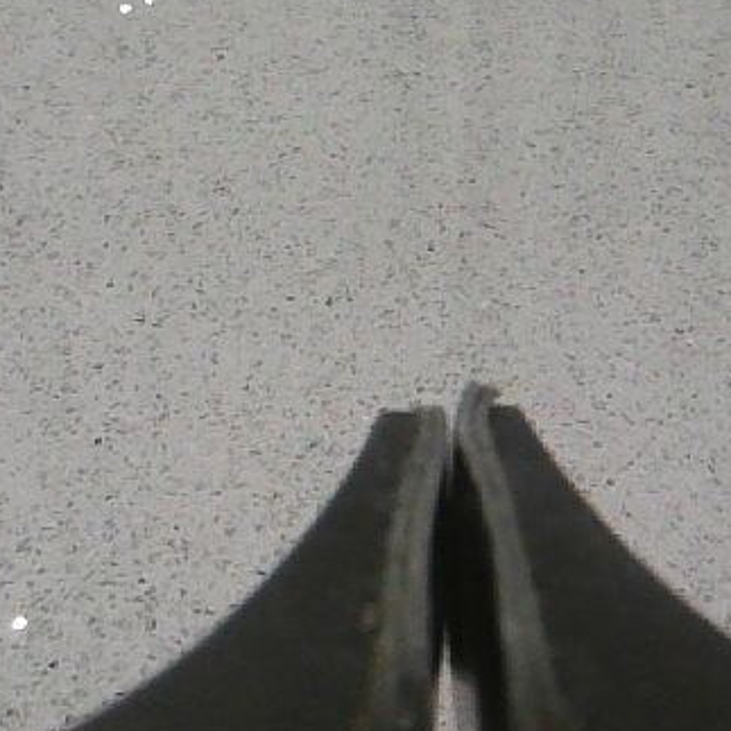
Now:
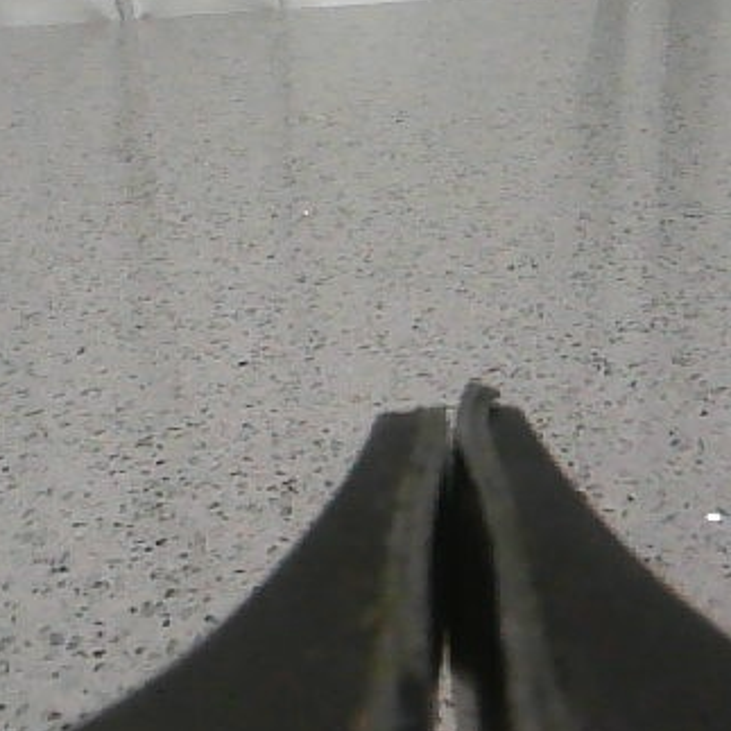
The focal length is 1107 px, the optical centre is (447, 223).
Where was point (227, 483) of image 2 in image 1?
[95, 581]
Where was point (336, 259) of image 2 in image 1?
[167, 279]
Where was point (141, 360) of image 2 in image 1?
[3, 427]
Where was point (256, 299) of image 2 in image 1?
[99, 339]
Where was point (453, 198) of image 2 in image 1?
[273, 186]
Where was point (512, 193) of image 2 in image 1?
[327, 180]
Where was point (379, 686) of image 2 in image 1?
on the gripper
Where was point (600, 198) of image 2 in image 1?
[406, 190]
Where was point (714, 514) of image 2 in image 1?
hidden
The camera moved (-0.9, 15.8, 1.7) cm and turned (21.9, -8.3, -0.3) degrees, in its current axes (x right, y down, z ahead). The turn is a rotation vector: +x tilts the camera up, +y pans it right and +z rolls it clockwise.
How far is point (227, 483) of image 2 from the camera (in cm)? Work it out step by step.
In image 1: (95, 581)
Lens distortion: small
With the camera's turn undone = (95, 581) rotated by (-21.9, 8.3, 0.3) degrees = (204, 1115)
Parallax in y = 1115 - 483 = 632 px
Pixels from centre = 1115 - 223 = 892 px
Depth = (focal length * move down - pixels from centre * move ahead) / parallax = (1107 * 15.8 - 892 * 1.7) / 632 = (17490.6 - 1516.4) / 632 = 15974.2 / 632 = 25.3 cm
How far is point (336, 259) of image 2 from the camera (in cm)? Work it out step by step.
In image 1: (167, 279)
Lens distortion: small
With the camera's turn undone = (167, 279) rotated by (-21.9, 8.3, 0.3) degrees = (314, 726)
Parallax in y = 726 - 259 = 467 px
Pixels from centre = 726 - 223 = 503 px
Depth = (focal length * move down - pixels from centre * move ahead) / parallax = (1107 * 15.8 - 503 * 1.7) / 467 = (17490.6 - 855.1) / 467 = 16635.5 / 467 = 35.6 cm
